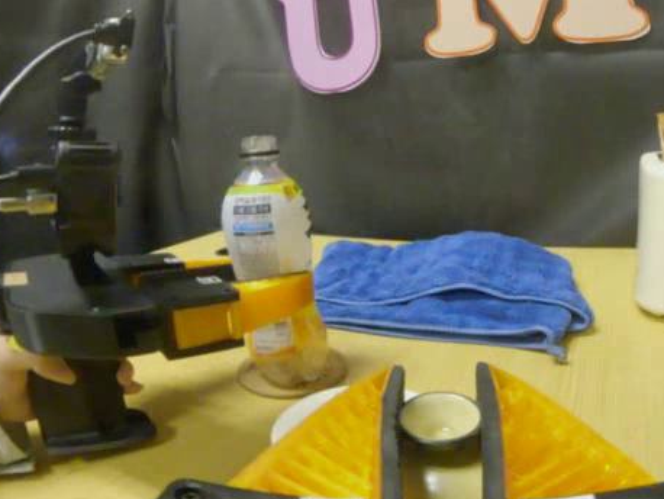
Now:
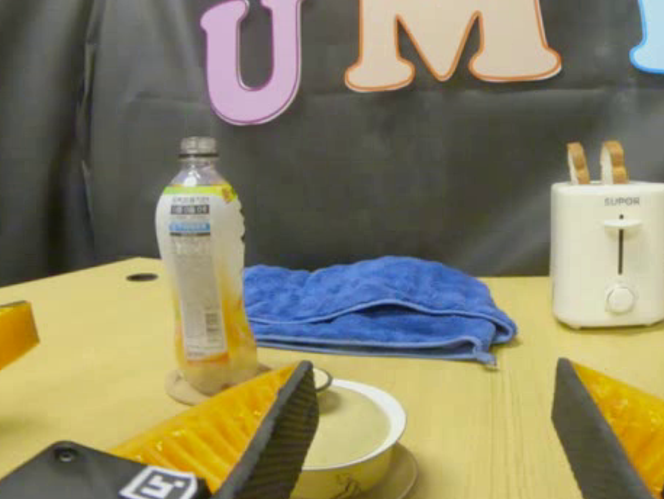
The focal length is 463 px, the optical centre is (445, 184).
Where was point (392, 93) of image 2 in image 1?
[474, 58]
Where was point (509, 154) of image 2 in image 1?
[601, 117]
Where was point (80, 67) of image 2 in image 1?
[160, 46]
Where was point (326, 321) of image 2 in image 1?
[402, 303]
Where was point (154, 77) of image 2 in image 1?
[235, 51]
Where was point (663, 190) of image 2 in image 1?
out of view
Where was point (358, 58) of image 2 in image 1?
[437, 23]
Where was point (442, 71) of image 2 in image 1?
[525, 34]
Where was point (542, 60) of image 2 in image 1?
[630, 19]
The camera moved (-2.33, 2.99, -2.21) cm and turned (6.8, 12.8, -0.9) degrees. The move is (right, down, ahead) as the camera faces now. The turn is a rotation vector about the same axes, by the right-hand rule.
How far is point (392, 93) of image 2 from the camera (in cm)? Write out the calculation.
In image 1: (474, 58)
Lens distortion: too large to triangulate
Depth by eye: about 79.4 cm
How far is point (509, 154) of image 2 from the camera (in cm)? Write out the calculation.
In image 1: (601, 117)
Lens distortion: too large to triangulate
Depth by eye: about 75.7 cm
